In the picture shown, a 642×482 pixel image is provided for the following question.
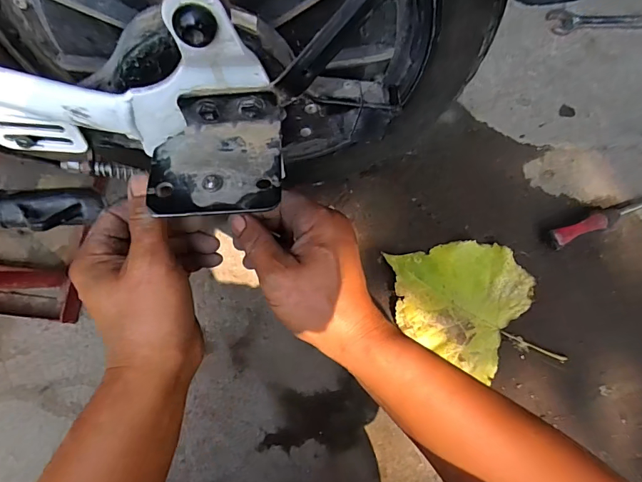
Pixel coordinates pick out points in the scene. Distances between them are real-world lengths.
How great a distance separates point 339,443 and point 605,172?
52.0 centimetres

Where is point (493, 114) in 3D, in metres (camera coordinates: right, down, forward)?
(0.250, -0.182, 0.613)

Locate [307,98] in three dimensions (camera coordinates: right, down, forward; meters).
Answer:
(-0.008, -0.084, 0.254)

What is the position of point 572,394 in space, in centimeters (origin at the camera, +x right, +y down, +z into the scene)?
(31.7, 19.4, 51.3)

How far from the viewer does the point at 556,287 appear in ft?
1.777

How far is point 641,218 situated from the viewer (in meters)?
0.564

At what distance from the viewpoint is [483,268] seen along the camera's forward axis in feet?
1.808

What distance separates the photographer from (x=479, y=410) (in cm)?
26.3

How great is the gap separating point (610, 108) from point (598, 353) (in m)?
0.349

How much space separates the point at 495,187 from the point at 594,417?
12.65 inches

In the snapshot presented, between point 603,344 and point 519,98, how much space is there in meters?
0.360

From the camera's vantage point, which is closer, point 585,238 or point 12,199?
point 12,199

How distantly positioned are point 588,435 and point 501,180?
346mm

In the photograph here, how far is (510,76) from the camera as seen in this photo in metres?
0.626

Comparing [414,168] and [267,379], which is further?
[414,168]

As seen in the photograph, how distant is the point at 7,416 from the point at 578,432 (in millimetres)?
714

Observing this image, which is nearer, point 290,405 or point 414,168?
point 290,405

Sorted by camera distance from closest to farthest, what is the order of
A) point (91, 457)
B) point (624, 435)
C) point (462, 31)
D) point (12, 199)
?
1. point (91, 457)
2. point (462, 31)
3. point (12, 199)
4. point (624, 435)

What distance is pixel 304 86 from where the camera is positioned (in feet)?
0.707

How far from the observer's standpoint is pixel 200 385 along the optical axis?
0.530m

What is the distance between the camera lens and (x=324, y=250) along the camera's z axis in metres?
0.277

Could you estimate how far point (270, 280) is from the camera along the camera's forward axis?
0.282 m

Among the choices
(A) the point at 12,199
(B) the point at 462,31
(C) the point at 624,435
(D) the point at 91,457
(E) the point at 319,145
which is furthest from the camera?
(C) the point at 624,435
